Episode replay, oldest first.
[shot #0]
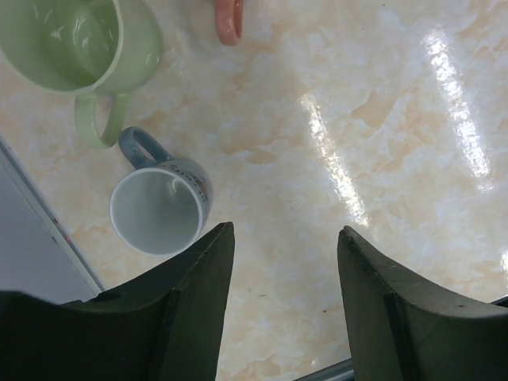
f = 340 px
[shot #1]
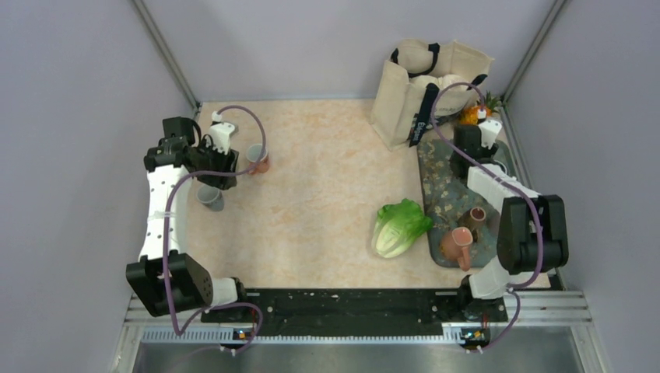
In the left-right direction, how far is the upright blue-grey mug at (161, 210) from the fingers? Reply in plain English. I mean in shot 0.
Roughly 0.103 m to the left for the upright blue-grey mug at (161, 210).
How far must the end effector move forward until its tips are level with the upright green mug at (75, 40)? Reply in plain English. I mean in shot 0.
Approx. 0.211 m.
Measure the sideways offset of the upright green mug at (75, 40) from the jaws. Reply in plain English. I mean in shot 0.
0.182 m to the left, more or less.
